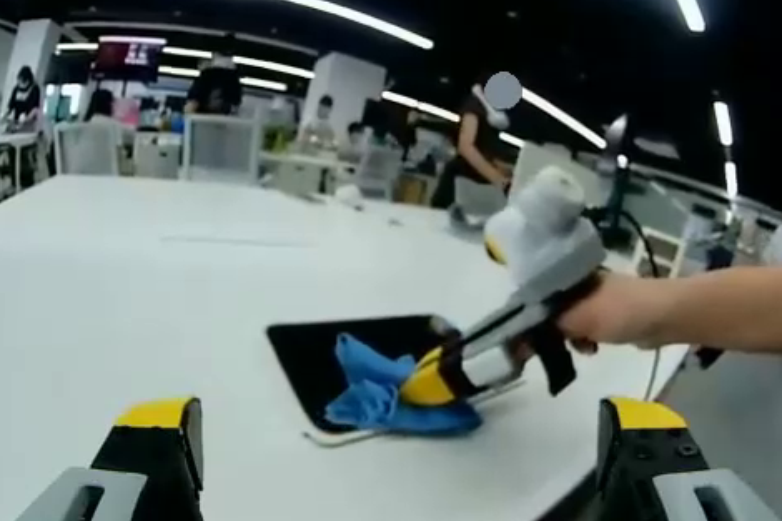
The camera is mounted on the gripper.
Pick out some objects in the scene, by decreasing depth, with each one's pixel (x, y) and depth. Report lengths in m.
white office chair: [378, 168], 3.310 m
wall-mounted television: [117, 57], 1.909 m
white office chair: [215, 147], 1.739 m
black tablet: [305, 352], 0.314 m

